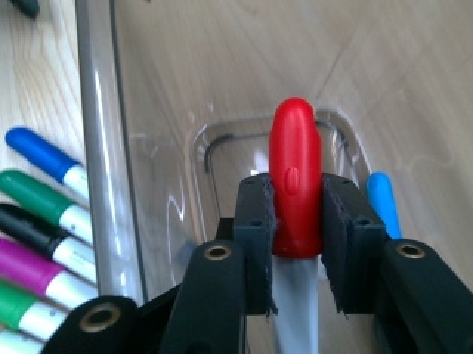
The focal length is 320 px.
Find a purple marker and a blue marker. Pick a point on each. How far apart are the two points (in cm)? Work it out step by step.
Purple marker: pixel (12, 260), depth ≈ 17.0 cm
Blue marker: pixel (65, 170), depth ≈ 18.9 cm
Difference in the image plane ≈ 5.2 cm
Depth difference = 18.9 - 17.0 = 1.9 cm
Distance = √(difference in the image plane² + depth difference²) = √(5.2² + 1.9²) = 5.5 cm
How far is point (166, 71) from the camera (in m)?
0.23
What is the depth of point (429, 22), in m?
0.29
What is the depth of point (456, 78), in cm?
27.1
